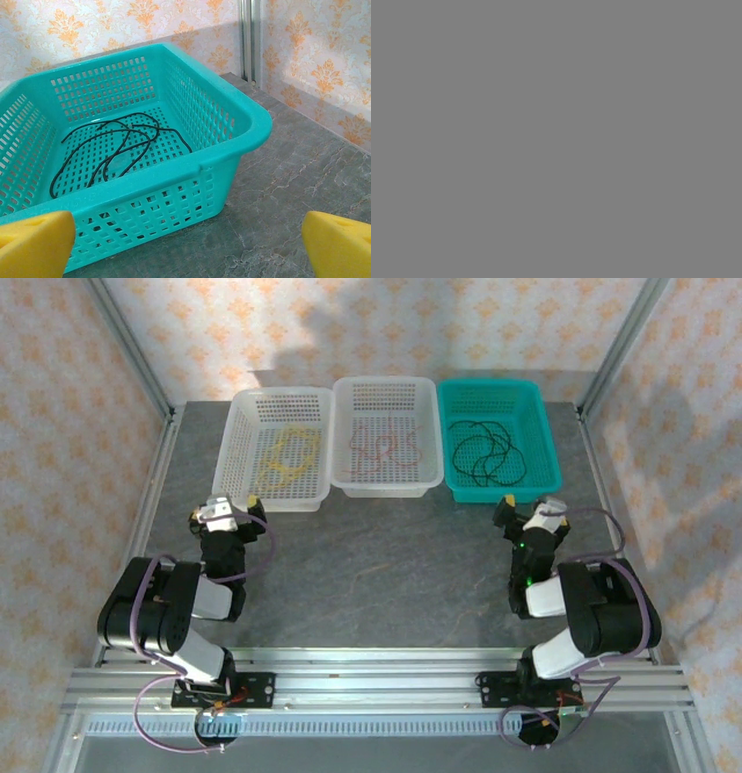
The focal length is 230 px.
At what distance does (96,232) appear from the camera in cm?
15.6

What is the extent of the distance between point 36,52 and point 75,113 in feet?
0.42

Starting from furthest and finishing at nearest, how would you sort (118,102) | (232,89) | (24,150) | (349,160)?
(118,102), (24,150), (349,160), (232,89)

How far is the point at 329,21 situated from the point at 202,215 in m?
0.32

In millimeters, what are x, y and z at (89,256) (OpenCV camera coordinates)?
(-79, 97, 181)

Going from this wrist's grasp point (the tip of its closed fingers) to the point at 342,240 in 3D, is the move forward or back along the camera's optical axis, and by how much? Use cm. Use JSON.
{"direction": "back", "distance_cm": 2.2}

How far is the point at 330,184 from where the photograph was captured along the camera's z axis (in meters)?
0.23

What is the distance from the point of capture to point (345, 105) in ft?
1.09

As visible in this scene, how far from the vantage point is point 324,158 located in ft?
0.83

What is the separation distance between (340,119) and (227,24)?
0.29 meters

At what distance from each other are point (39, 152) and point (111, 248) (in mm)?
207

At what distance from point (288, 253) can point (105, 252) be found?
14.8 cm

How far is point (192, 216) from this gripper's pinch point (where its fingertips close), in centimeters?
10.5

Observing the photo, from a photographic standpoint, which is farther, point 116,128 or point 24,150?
point 116,128

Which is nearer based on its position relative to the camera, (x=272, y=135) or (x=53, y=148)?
(x=272, y=135)

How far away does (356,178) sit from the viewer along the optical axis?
0.738 ft

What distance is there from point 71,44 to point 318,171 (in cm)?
44.4

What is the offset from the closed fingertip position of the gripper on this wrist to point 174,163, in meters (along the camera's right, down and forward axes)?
(-0.008, -0.020, 0.035)

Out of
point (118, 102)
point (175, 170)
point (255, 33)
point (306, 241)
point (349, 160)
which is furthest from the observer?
point (255, 33)

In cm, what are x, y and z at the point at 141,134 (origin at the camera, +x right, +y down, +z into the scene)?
(-7.3, -0.4, 35.7)

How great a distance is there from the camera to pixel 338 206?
204mm

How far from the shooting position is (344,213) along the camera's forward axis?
198 millimetres

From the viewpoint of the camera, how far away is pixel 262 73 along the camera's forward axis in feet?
1.67

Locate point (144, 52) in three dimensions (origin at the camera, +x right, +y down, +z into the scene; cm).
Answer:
(-7.7, -15.2, 40.4)

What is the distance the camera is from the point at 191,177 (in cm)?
12.5

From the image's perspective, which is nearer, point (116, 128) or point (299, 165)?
point (299, 165)

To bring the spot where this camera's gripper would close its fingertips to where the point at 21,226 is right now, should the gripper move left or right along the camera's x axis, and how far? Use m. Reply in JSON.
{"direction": "left", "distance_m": 0.057}
